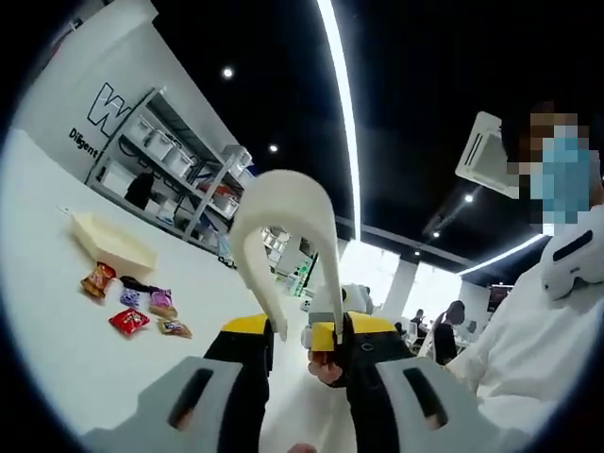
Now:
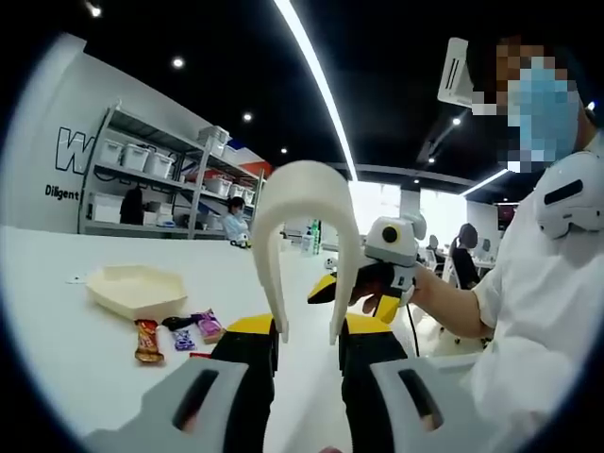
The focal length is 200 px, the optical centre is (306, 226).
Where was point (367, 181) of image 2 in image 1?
[369, 244]
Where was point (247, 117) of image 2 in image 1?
[273, 148]
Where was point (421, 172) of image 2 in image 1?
[424, 245]
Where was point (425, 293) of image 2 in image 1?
hidden
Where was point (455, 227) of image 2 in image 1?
[444, 305]
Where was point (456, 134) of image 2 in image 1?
[465, 212]
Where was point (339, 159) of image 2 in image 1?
[347, 214]
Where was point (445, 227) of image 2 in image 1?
[434, 304]
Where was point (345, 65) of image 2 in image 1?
[377, 123]
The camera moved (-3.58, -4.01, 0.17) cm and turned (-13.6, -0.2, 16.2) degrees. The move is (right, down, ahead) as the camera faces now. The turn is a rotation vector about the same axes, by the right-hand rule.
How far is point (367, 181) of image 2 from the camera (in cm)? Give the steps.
Same point in image 1: (369, 244)
Lens distortion: small
With the camera's turn undone = (369, 244) rotated by (13.6, 0.2, -16.2) degrees = (367, 178)
Parallax in y = 178 - 181 = -3 px, too small to triangulate
Depth by eye: about 575.0 cm
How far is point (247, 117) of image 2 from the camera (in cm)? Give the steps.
Same point in image 1: (273, 148)
Lens distortion: too large to triangulate
Depth by eye: about 313.3 cm
